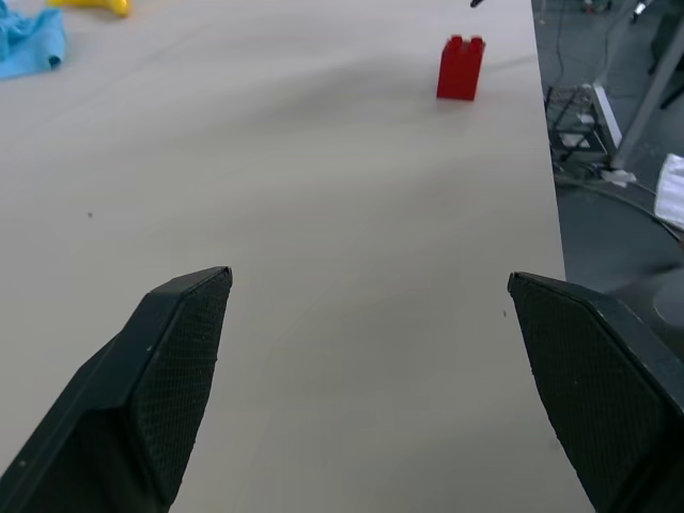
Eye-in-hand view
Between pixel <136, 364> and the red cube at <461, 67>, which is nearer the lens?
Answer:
Pixel <136, 364>
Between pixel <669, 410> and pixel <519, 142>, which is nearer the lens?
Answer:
Pixel <669, 410>
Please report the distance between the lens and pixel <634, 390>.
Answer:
61mm
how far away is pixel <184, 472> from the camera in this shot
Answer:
72mm
